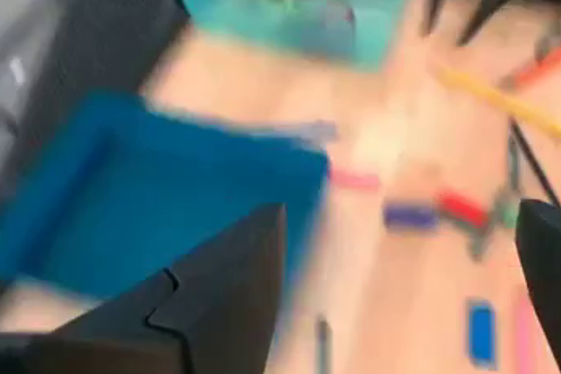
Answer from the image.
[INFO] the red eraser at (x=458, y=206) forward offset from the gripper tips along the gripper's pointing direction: 37 cm.
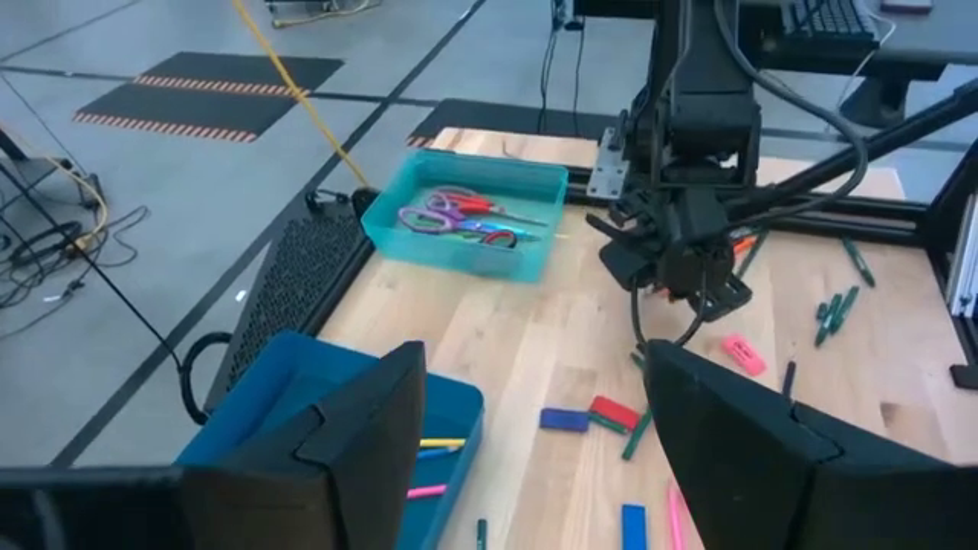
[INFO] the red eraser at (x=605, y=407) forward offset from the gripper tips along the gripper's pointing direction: 35 cm.
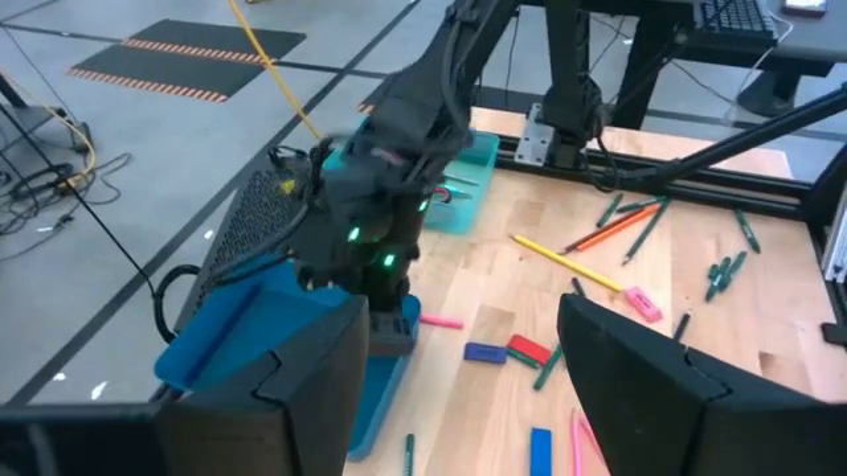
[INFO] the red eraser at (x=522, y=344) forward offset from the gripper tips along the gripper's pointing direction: 35 cm.
